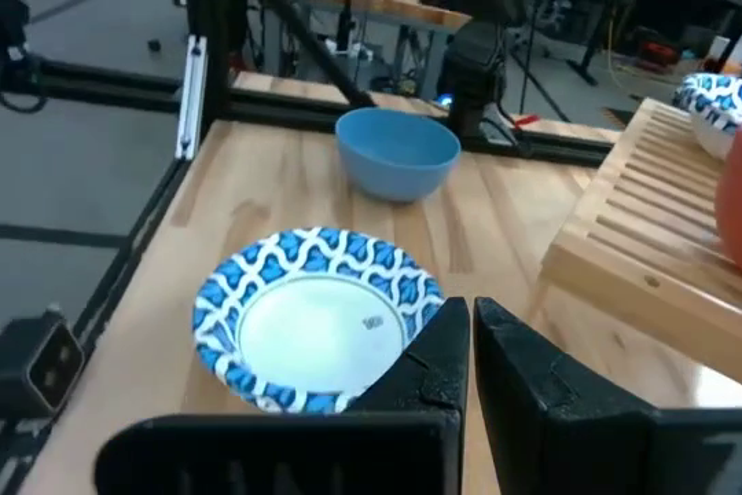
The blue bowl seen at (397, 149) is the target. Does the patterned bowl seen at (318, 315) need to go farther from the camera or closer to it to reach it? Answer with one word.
Farther
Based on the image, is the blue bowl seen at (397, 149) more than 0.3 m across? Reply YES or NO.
NO
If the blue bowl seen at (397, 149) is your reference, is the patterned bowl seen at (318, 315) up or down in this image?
Down
